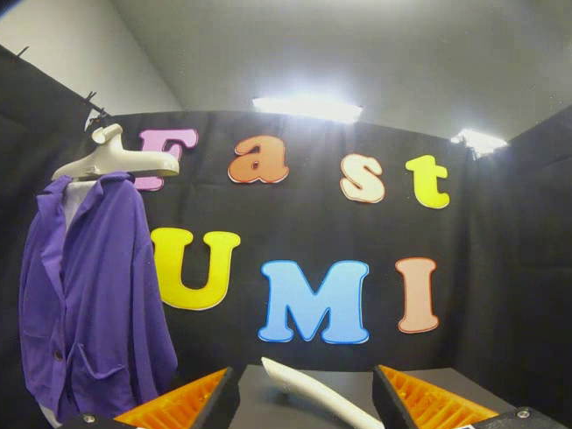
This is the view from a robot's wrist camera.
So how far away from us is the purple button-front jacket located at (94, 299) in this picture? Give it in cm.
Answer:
38.3 cm.
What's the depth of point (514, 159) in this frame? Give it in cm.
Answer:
82.1 cm.
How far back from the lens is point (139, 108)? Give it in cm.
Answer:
207.0 cm.
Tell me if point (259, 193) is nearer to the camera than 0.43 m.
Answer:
Nope.
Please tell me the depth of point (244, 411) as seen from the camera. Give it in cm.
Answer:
35.5 cm.
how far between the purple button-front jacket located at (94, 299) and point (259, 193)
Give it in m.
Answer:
0.724 m.
